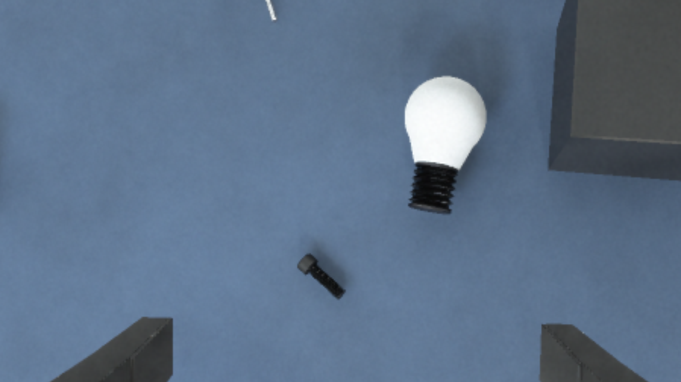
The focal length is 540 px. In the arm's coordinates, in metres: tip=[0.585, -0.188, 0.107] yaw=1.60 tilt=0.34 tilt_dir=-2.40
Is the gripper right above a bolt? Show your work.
Bolt: pixel (320, 275)
Going straight down, the gripper lands at: (397, 321)
Offset right in the picture ≈ -0.030 m
Offset up in the picture ≈ 0.017 m
Picture right, in the arm's axes = (cos(yaw), sin(yaw)) = (cos(1.60), sin(1.60)) = (-0.029, 1.000)
Picture up, in the arm's axes = (-sin(yaw), cos(yaw)) = (-1.000, -0.029)
Move = offset right × picture right + offset up × picture up = -0.030 × (-0.029, 1.000) + 0.017 × (-1.000, -0.029) = (-0.016, -0.030) m
New position = tip + move = (0.585, -0.188) + (-0.016, -0.030) = (0.569, -0.218) m
Distance to move = √((-0.016)² + (-0.030)²) = 0.034 m
Lined up (within 0.02 m)? 0.034 ≥ 0.02, so no
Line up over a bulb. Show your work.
Bulb: pixel (442, 138)
Going straight down, the gripper lands at: (397, 321)
Offset right in the picture ≈ 0.021 m
Offset up in the picture ≈ 0.066 m
Picture right, in the arm's axes = (cos(yaw), sin(yaw)) = (cos(1.60), sin(1.60)) = (-0.029, 1.000)
Picture up, in the arm's axes = (-sin(yaw), cos(yaw)) = (-1.000, -0.029)
Move = offset right × picture right + offset up × picture up = 0.021 × (-0.029, 1.000) + 0.066 × (-1.000, -0.029) = (-0.067, 0.019) m
New position = tip + move = (0.585, -0.188) + (-0.067, 0.019) = (0.518, -0.169) m
Distance to move = √((-0.067)² + 0.019²) = 0.070 m
Already lined up (within 0.02 m)? 0.070 ≥ 0.02, so no
